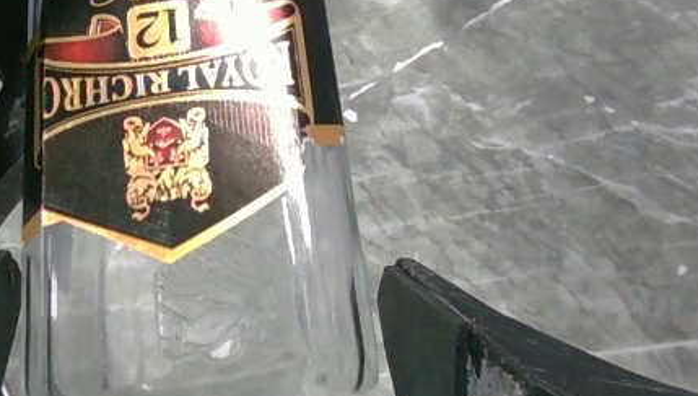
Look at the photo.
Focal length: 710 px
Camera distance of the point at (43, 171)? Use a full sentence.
The camera depth at the point at (43, 171) is 12.7 cm.
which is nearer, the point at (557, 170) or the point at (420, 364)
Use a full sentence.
Of the point at (557, 170) and the point at (420, 364), the shallower in depth is the point at (420, 364).
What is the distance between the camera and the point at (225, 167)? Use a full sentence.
Seen from the camera, the point at (225, 167) lies at a depth of 12.7 cm.
